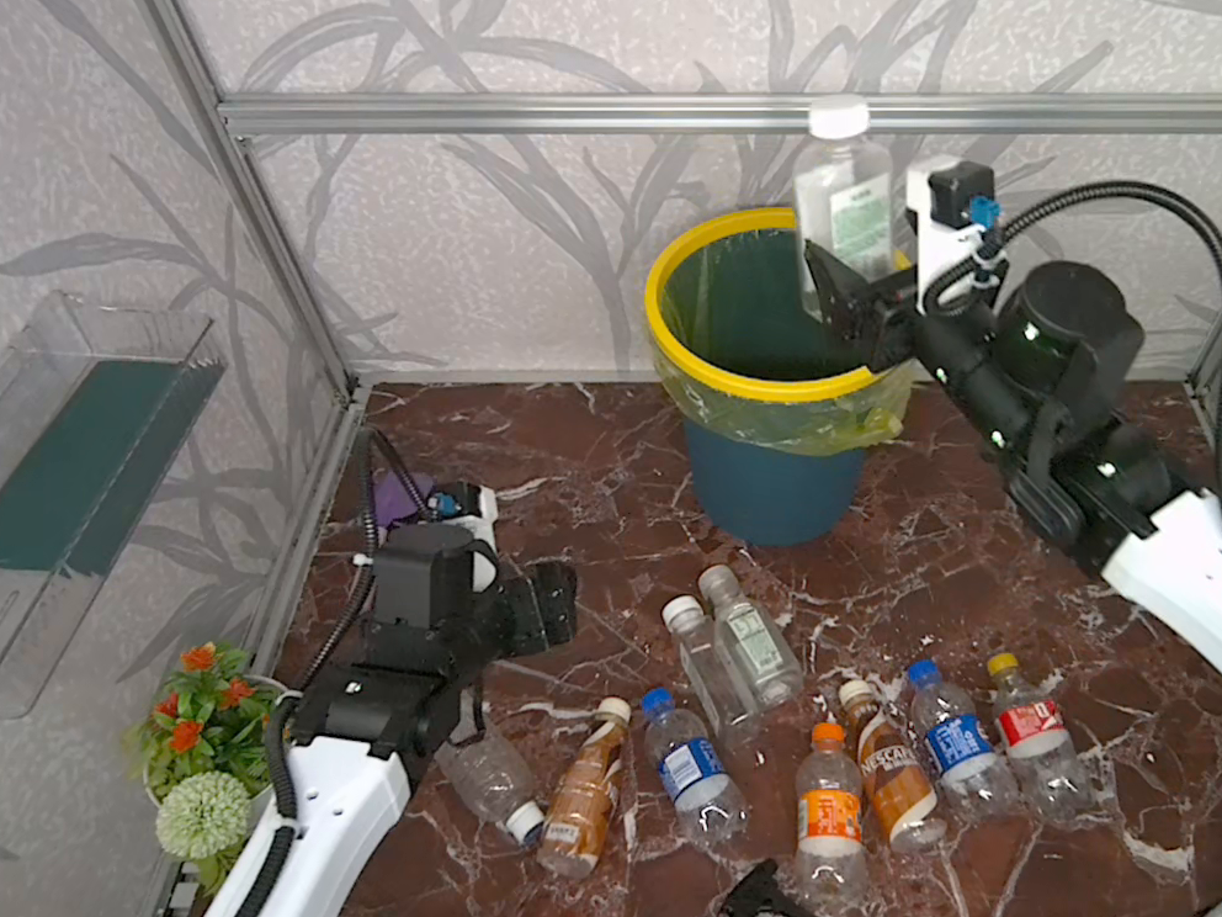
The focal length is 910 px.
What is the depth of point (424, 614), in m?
0.591
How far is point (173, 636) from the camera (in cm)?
92.4
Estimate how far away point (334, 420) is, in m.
1.265
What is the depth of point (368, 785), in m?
0.513
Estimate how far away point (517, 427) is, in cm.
119.8
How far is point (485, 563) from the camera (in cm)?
63.6
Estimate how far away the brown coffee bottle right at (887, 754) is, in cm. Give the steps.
Edge pixels: (856, 679), (918, 828)
True size ≈ 16.2 cm
Apparent size = √((918 - 856)² + (828 - 679)²) = 161 px
Depth = focal length · true size / apparent size = 910 · 16.2 / 161 = 91.6 cm
